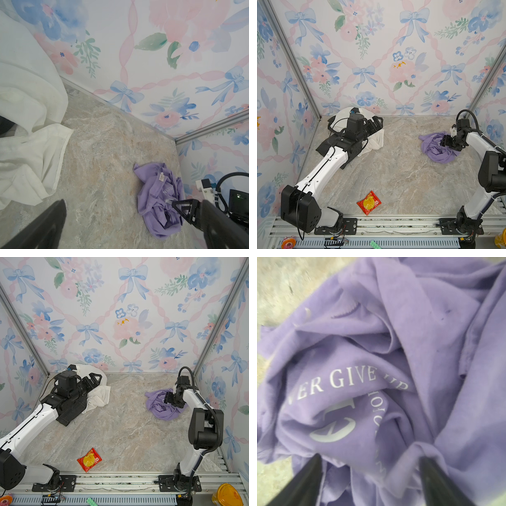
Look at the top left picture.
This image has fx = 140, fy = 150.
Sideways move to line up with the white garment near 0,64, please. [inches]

Probably 8.8 inches left.

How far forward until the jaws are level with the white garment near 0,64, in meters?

0.200 meters in the pointing direction.

